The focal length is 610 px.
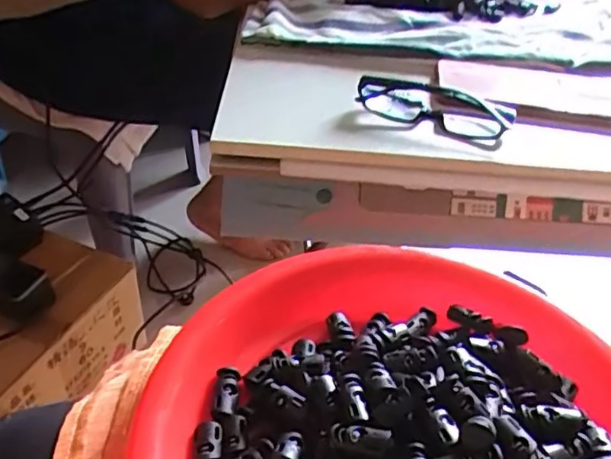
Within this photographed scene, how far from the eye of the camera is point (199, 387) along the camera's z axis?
12.07 inches

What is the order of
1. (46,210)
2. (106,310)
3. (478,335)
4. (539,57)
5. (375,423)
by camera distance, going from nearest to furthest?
(375,423) → (478,335) → (539,57) → (106,310) → (46,210)

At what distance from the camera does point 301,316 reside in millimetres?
363

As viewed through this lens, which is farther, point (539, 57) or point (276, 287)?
point (539, 57)

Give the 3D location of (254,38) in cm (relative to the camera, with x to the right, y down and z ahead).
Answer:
(-5.3, -20.0, 63.6)

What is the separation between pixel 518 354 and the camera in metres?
0.332

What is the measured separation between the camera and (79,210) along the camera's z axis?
923mm

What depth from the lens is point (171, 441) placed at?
280 millimetres

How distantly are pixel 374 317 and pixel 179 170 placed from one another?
1.090 meters

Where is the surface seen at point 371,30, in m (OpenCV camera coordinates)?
(0.076, -0.229, 0.700)

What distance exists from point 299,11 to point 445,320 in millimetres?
515

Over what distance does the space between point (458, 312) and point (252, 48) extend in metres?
0.391

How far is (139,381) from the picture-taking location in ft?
1.034

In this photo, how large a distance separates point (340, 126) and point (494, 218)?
203mm

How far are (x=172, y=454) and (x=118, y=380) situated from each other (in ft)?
0.231

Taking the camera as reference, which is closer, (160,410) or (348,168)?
(160,410)

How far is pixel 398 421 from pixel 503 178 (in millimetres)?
300

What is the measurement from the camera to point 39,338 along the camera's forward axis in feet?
2.347

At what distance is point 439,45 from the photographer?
25.33 inches

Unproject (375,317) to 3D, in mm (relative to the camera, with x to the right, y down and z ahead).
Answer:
(42, 52, 361)

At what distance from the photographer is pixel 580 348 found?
341 mm

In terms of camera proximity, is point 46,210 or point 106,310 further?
point 46,210

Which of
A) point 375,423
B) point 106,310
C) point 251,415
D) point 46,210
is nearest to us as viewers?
point 375,423
